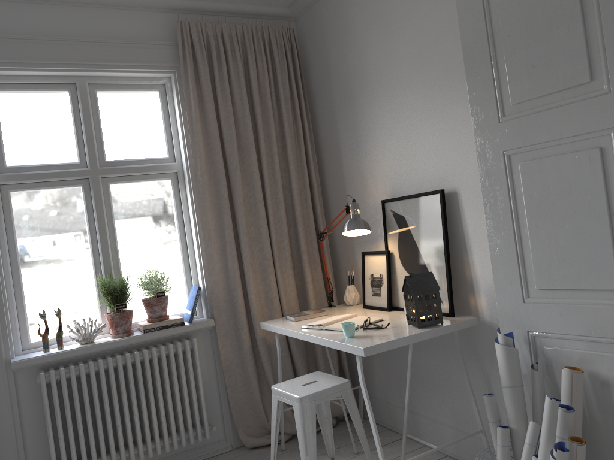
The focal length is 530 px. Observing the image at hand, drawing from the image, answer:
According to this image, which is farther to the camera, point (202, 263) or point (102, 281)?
point (202, 263)

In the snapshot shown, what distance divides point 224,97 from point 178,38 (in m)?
0.44

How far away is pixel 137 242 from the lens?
3229 mm

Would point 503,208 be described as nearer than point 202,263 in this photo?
Yes

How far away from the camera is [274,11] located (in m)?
3.55

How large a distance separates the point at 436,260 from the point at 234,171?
135 cm

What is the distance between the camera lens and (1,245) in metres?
2.85

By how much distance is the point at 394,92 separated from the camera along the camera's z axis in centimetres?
286

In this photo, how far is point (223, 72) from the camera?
330 cm

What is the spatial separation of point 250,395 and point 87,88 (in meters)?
2.07

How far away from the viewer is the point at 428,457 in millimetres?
2813

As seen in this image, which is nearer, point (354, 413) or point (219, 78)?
point (354, 413)

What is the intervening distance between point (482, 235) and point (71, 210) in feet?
7.41

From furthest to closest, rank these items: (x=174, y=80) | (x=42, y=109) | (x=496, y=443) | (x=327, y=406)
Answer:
(x=174, y=80) → (x=42, y=109) → (x=327, y=406) → (x=496, y=443)

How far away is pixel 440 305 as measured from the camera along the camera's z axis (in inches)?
94.7

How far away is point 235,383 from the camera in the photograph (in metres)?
3.26

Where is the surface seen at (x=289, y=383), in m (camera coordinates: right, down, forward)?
(-0.09, 0.78, 2.69)

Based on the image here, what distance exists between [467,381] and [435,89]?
141 centimetres

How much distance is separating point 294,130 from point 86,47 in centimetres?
133

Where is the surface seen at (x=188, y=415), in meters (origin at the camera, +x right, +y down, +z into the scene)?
(-0.68, 1.08, 3.06)

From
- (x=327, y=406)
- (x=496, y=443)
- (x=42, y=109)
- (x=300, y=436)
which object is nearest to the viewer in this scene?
(x=496, y=443)

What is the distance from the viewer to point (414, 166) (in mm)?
2787

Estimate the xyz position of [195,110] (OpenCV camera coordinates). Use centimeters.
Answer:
(-67, -71, 320)
